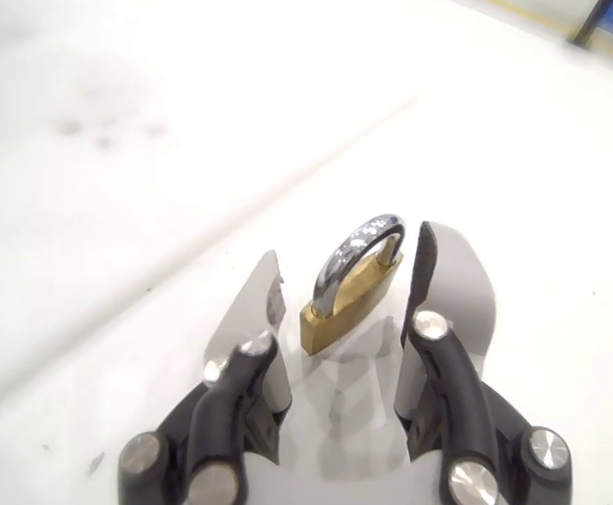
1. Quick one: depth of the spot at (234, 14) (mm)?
approximately 289 millimeters
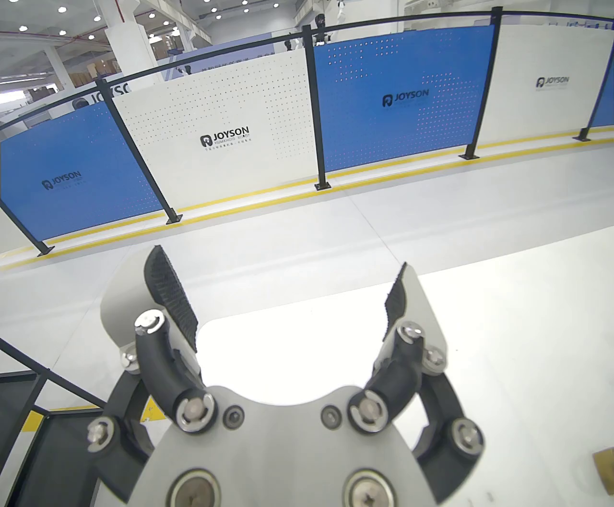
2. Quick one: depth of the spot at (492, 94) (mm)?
approximately 1802 millimeters
